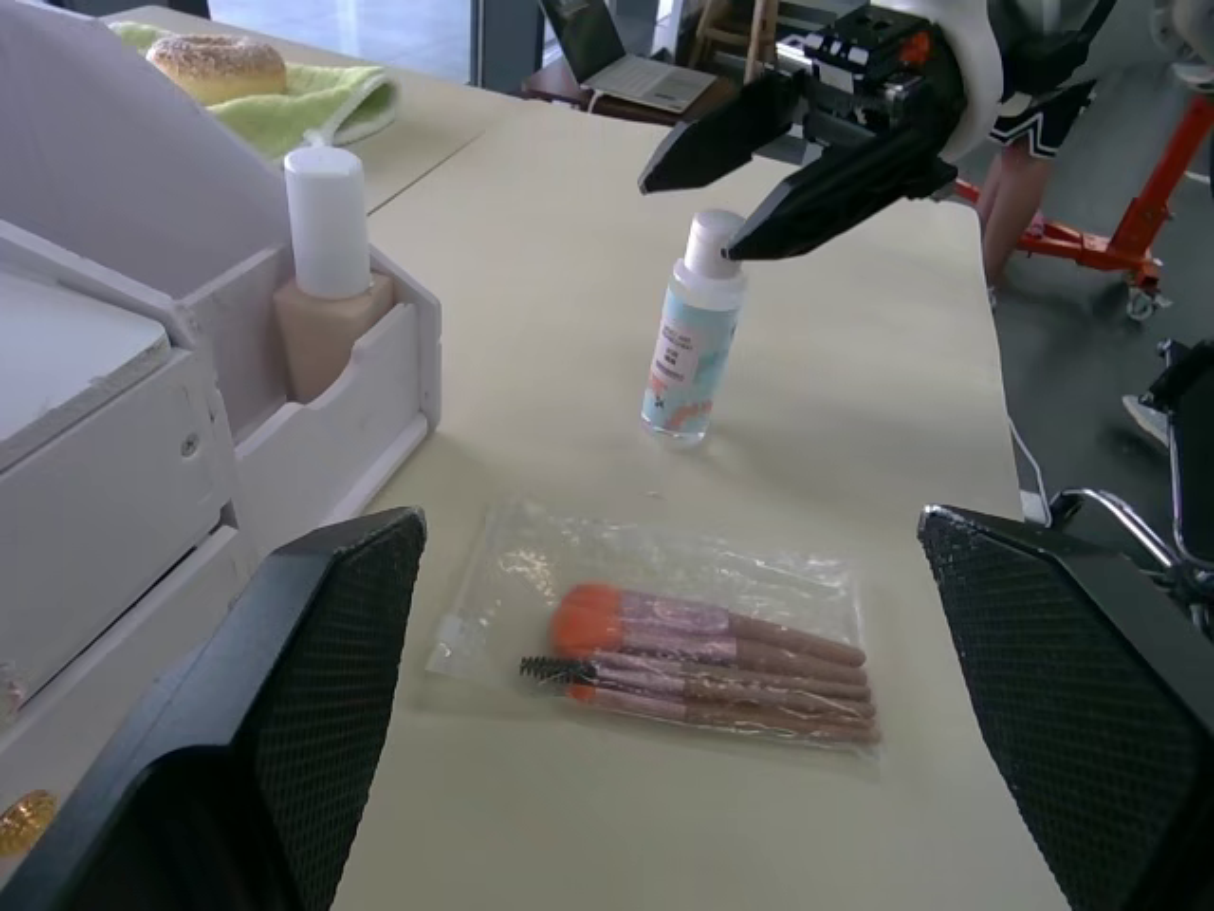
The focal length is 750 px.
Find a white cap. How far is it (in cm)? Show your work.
Pixel: (327, 207)
Edge pixels: (321, 147), (334, 299)
Span in pixels = √((334 - 321)² + (299 - 147)²) = 153 px
Actual span ≈ 4.8 cm
Distance from the camera = focal length × actual span / span in pixels = 750 × 4.8 / 153 = 23.5 cm
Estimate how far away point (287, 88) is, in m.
0.543
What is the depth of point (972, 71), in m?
0.258
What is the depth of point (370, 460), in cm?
28.6
